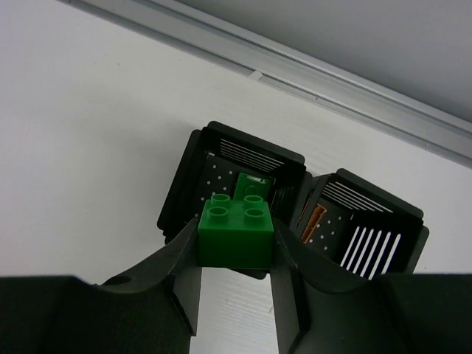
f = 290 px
What's the camera's distance to the green lego brick at 234,228? Measure in cm. Number only.
Answer: 12.1
How wide is the green lego brick at 234,228 from the gripper's point of view? Measure in cm. Number only.
Answer: 3.1
